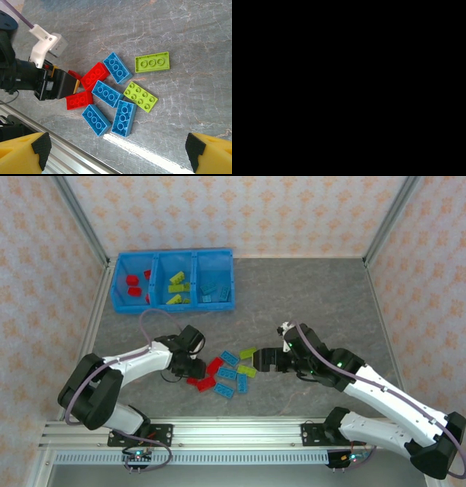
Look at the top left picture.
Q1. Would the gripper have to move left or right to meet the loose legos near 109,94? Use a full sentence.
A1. Aligning the TCP with the loose legos near 109,94 requires a shift to the left.

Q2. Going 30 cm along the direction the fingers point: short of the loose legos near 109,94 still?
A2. No

